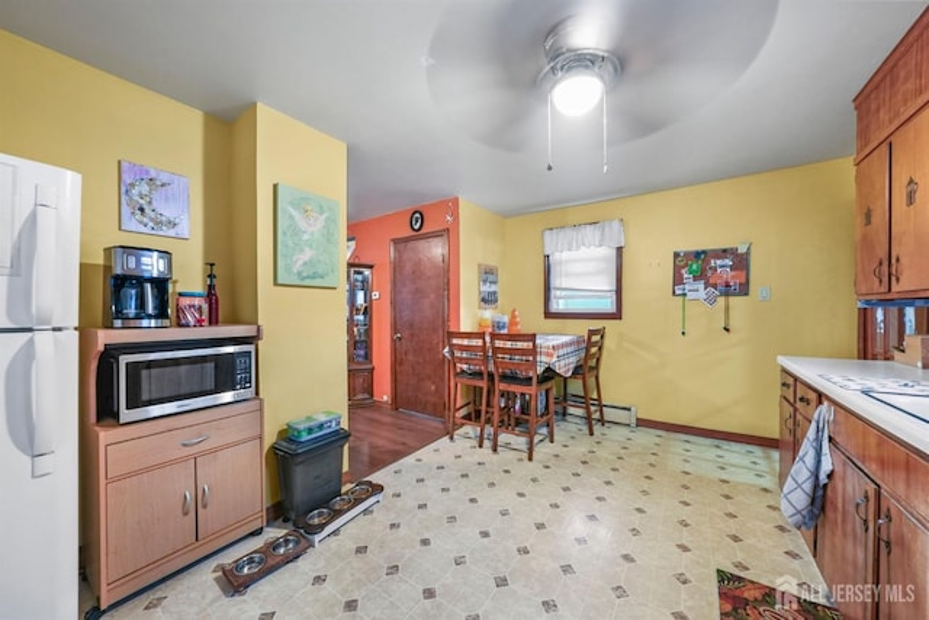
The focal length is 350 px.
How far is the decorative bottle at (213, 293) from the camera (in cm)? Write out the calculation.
Opposite edges: (211, 261), (214, 325)
Physical size ≈ 35.5 cm
Size in the image = sqrt((214 - 211)^2 + (325 - 261)^2) = 64 px
Depth = focal length * physical size / size in the image = 350 * 35.5 / 64 = 194.1 cm
